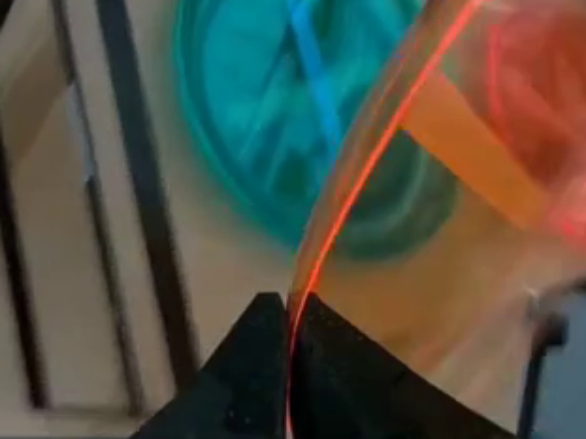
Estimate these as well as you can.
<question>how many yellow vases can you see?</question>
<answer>none</answer>
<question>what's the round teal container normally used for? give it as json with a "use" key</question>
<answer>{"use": "holding things"}</answer>
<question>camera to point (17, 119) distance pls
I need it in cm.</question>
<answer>34.6 centimetres.</answer>
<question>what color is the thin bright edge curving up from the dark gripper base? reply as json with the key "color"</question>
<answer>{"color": "orange-red"}</answer>
